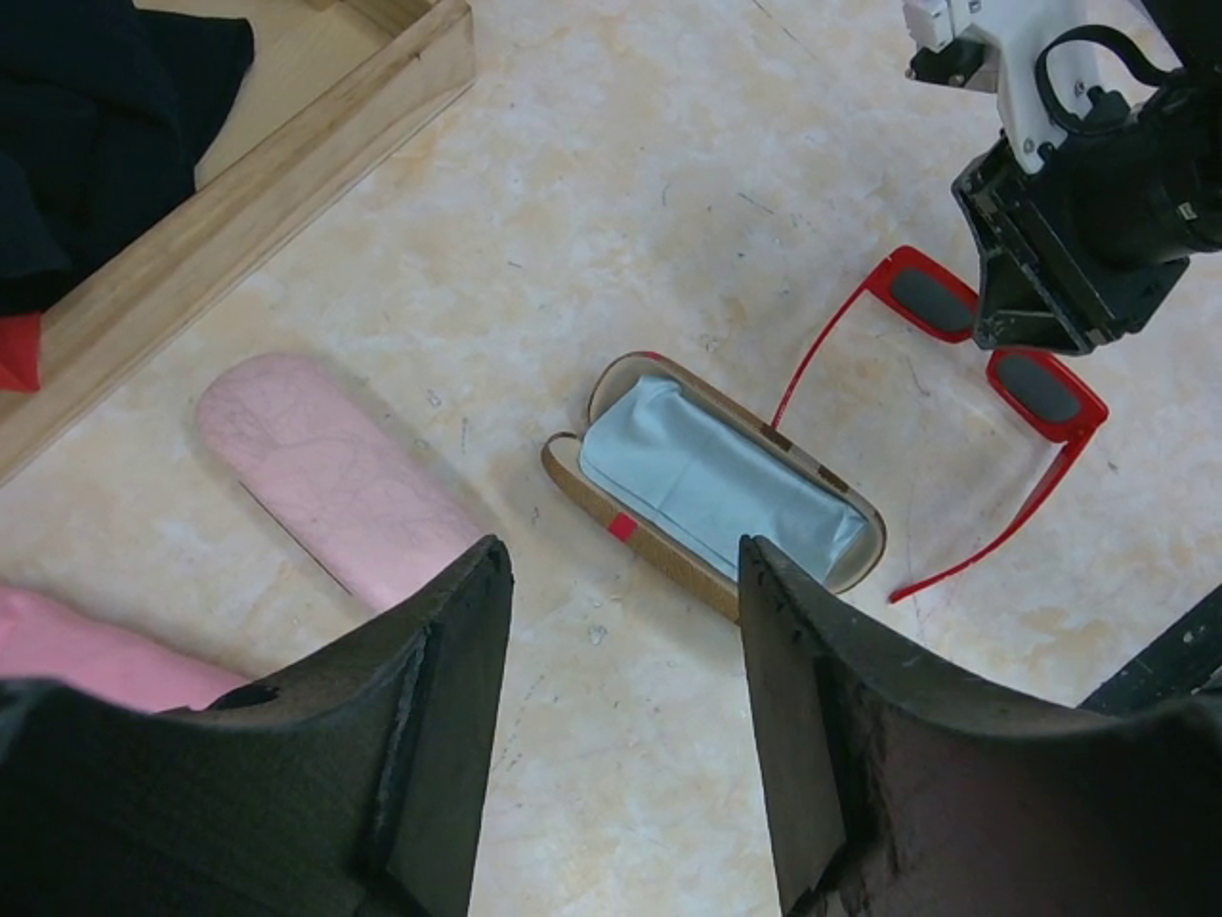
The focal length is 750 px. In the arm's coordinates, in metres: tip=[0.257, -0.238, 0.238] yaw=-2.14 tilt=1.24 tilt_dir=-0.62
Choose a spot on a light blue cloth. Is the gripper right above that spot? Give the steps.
Light blue cloth: at (669, 459)
Spot straight below the gripper: (570, 665)
Gap right in the image: about 0.045 m
Gap up in the image: about 0.095 m
Image right, in the arm's axes = (cos(yaw), sin(yaw)) = (cos(-2.14), sin(-2.14)) = (-0.539, -0.842)
Image up, in the arm's axes = (-sin(yaw), cos(yaw)) = (0.842, -0.539)
Move = gap right * image right + gap up * image up = 0.045 * (-0.539, -0.842) + 0.095 * (0.842, -0.539) = (0.056, -0.089) m
New position = tip + move = (0.257, -0.238) + (0.056, -0.089) = (0.313, -0.327) m
Distance to move = sqrt(0.056^2 + (-0.089)^2) = 0.105 m
Lined up (within 0.02 m)? 0.105 >= 0.02, so no
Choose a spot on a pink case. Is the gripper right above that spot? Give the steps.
Pink case: at (375, 520)
Spot straight below the gripper: (570, 665)
Gap right in the image: about -0.089 m
Gap up in the image: about 0.056 m
Image right, in the arm's axes = (cos(yaw), sin(yaw)) = (cos(-2.14), sin(-2.14)) = (-0.539, -0.842)
Image up, in the arm's axes = (-sin(yaw), cos(yaw)) = (0.842, -0.539)
Move = gap right * image right + gap up * image up = -0.089 * (-0.539, -0.842) + 0.056 * (0.842, -0.539) = (0.095, 0.045) m
New position = tip + move = (0.257, -0.238) + (0.095, 0.045) = (0.352, -0.193) m
Distance to move = sqrt(0.095^2 + 0.045^2) = 0.105 m
Lined up (within 0.02 m)? 0.105 >= 0.02, so no
